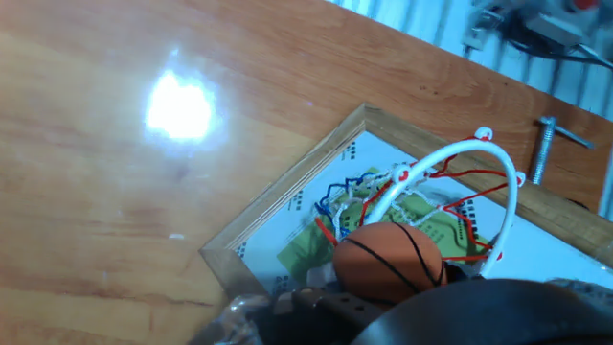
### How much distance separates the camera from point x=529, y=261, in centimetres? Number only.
33.6

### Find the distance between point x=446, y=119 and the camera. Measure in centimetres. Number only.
54.3

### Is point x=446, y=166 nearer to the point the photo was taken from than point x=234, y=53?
yes

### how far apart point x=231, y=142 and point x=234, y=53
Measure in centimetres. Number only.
10.0

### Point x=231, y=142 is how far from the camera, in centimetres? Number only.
49.0

